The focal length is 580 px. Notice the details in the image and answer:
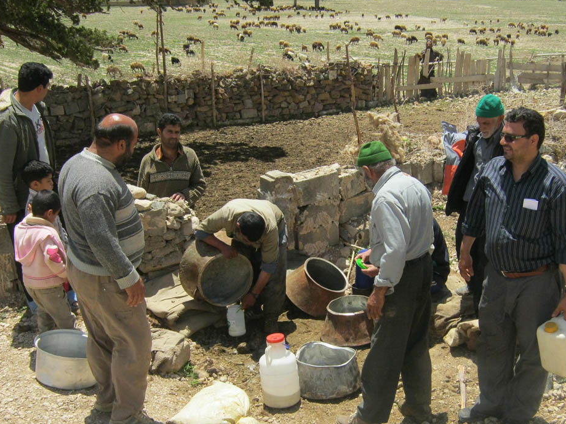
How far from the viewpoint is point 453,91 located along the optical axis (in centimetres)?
1673

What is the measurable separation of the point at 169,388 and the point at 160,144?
2.51m

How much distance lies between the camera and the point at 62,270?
4.27m

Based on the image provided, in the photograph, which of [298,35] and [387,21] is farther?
[387,21]

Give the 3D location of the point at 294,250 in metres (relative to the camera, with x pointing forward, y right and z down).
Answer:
(6.52, 0.14, 0.43)

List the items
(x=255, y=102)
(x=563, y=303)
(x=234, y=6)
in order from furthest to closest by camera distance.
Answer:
1. (x=234, y=6)
2. (x=255, y=102)
3. (x=563, y=303)

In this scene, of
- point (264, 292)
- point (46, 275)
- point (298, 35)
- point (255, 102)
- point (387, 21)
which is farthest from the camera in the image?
point (387, 21)

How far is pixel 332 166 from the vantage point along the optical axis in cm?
672

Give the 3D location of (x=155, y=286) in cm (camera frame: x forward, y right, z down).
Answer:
(560, -121, 71)

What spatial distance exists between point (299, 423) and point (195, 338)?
152cm

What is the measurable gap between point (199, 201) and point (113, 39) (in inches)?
154

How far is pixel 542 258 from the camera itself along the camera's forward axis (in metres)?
3.22

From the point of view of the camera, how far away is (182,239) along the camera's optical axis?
18.9 feet

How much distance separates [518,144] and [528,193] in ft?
0.94

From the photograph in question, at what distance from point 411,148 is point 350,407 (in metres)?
4.76

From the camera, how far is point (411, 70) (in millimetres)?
16048

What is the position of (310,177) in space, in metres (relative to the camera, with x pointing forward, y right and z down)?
(6.37, 0.30, -0.38)

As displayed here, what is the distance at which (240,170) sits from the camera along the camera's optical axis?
958cm

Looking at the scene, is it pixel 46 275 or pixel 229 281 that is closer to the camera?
pixel 46 275

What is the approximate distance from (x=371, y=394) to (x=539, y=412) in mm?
1187

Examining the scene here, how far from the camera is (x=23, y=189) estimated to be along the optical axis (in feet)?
15.0

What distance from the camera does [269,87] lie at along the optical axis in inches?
549

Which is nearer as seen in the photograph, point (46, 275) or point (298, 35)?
point (46, 275)
